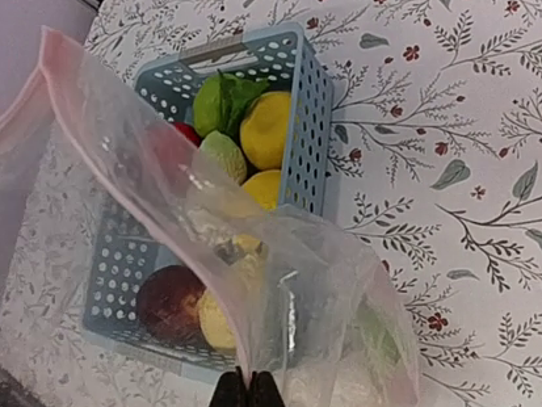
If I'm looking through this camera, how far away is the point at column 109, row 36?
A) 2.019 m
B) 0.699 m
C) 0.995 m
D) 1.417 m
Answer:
B) 0.699 m
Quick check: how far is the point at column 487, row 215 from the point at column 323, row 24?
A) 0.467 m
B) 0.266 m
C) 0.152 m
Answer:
B) 0.266 m
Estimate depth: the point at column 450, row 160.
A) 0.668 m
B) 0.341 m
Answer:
B) 0.341 m
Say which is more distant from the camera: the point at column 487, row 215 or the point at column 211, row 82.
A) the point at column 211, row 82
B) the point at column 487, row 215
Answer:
A) the point at column 211, row 82
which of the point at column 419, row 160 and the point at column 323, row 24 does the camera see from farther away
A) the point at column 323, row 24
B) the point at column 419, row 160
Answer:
A) the point at column 323, row 24
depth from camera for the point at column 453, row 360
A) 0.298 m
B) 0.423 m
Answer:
A) 0.298 m
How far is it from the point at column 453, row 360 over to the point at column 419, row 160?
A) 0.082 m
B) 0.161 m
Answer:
B) 0.161 m
